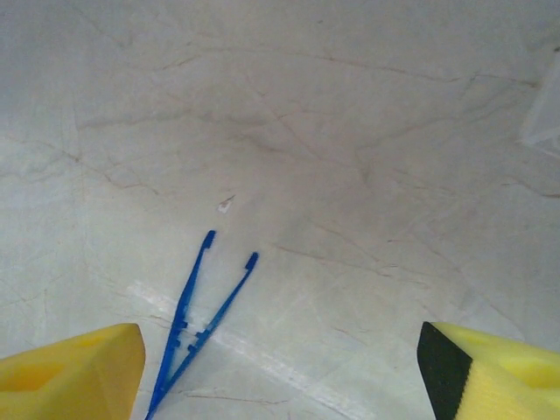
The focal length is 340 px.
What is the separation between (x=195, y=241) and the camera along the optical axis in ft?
0.59

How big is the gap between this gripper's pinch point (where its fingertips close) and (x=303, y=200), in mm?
92

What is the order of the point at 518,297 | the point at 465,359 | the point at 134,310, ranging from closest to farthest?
1. the point at 465,359
2. the point at 518,297
3. the point at 134,310

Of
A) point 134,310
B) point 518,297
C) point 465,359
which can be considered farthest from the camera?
point 134,310

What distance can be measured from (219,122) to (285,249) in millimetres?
75

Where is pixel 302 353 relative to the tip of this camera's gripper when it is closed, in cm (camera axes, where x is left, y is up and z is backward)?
(-1.2, -3.7, -8.1)

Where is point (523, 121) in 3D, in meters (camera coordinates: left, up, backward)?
(-0.118, 0.043, -0.162)

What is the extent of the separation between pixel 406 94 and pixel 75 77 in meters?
0.18

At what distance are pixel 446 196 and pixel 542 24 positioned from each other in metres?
0.09

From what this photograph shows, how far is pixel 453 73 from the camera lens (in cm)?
16.6

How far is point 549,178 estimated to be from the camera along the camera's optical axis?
6.31 inches

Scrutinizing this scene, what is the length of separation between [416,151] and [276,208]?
75 mm

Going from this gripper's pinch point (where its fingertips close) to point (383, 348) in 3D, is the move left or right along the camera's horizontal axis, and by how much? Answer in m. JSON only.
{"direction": "right", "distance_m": 0.052}

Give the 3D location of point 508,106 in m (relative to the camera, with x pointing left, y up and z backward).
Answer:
(-0.111, 0.050, -0.163)

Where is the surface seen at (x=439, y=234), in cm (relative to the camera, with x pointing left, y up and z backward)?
(-8.0, -1.1, -16.6)

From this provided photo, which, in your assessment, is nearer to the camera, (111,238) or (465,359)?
(465,359)

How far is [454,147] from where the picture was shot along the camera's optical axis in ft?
0.54

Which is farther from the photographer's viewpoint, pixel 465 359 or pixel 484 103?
pixel 484 103

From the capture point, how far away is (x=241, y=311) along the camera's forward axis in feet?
0.58

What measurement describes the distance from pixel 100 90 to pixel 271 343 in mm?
165

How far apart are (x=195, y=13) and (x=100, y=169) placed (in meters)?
0.10

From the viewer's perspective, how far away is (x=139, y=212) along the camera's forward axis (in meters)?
0.18

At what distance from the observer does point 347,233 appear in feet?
0.56

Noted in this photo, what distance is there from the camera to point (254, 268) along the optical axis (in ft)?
0.58

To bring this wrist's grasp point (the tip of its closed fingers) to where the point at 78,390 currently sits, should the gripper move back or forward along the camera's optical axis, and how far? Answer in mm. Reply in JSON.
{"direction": "back", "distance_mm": 28}

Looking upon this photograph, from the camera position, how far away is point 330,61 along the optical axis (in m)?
0.17

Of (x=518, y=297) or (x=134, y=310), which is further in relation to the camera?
(x=134, y=310)
